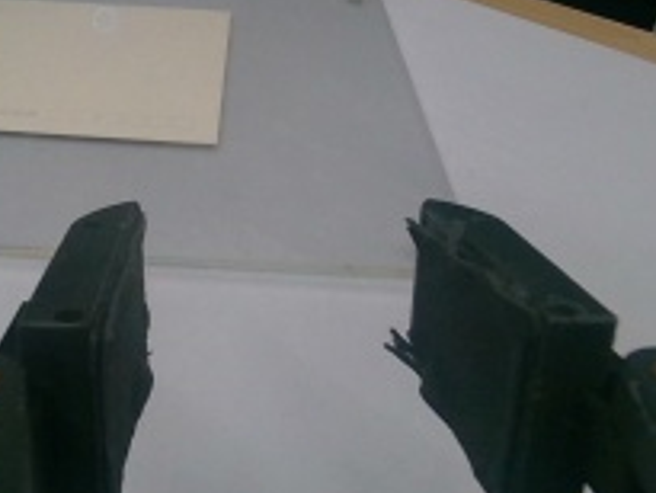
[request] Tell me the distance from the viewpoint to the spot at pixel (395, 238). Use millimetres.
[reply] 250 millimetres.
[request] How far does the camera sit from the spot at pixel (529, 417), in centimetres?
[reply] 7.8 centimetres.
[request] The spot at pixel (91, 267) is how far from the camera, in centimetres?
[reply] 7.9 centimetres.
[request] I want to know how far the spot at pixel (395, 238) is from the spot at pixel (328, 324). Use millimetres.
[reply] 51 millimetres.
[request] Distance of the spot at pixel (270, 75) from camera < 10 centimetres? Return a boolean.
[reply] False
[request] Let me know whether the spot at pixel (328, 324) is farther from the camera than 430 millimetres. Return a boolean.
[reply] False
